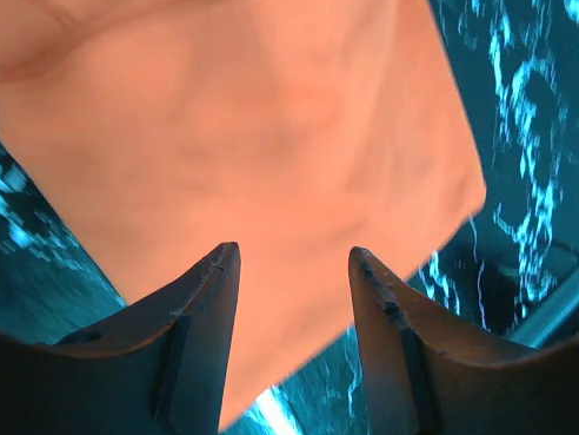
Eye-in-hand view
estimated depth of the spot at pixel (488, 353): 6.6 cm
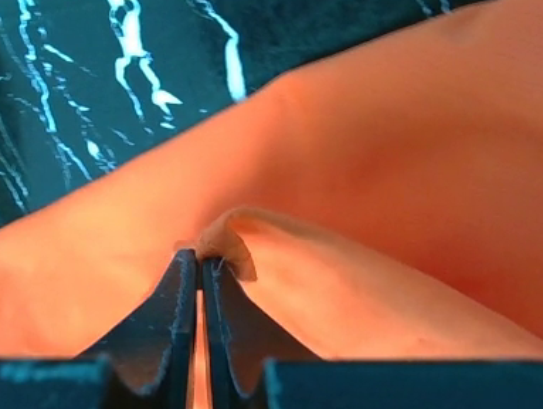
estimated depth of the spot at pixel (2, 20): 24.2 cm
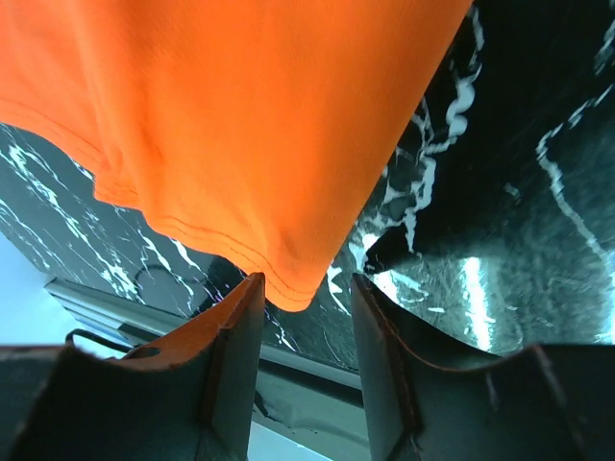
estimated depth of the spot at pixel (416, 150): 10.7 cm
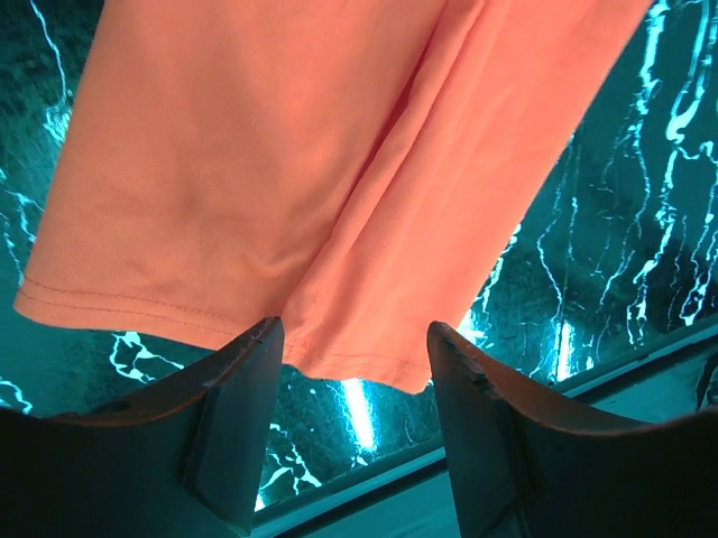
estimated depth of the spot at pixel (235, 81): 16.7 cm
